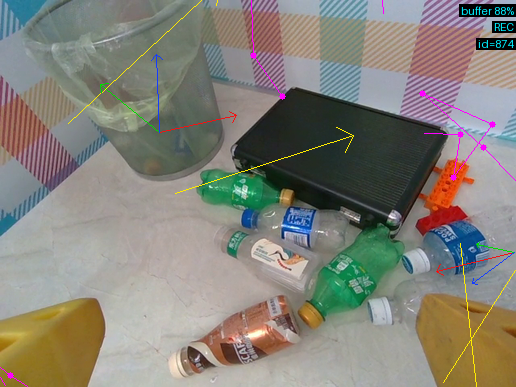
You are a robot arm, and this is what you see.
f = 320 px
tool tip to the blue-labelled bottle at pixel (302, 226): 35.5 cm
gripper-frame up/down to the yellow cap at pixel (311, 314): down by 22.3 cm
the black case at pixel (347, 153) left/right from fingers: right by 14.2 cm
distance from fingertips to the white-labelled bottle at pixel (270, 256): 32.6 cm
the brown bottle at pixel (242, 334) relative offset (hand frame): left by 1.6 cm / down by 23.4 cm / forward by 18.7 cm
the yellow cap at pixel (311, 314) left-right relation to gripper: right
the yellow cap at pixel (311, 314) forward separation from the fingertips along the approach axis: 20.7 cm
